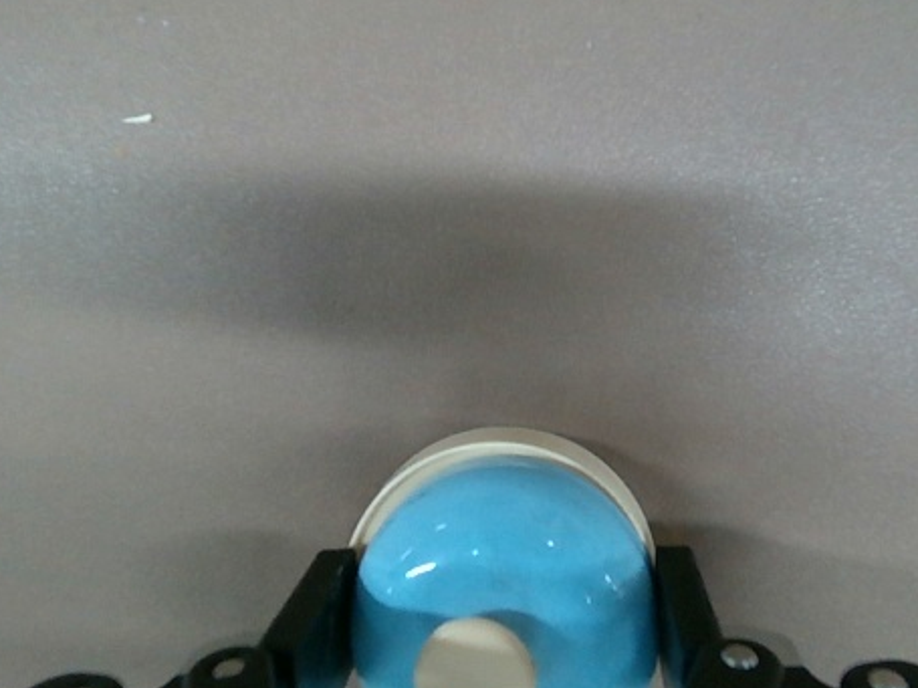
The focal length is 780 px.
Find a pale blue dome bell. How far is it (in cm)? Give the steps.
Pixel: (503, 608)
Endpoints: (356, 604), (652, 604)
Apparent size = 652 - 356 = 296 px
True size ≈ 5.2 cm
Distance from the camera = focal length · true size / apparent size = 780 · 5.2 / 296 = 13.7 cm
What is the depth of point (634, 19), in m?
0.155
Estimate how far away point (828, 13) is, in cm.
15.2
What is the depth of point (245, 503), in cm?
16.8
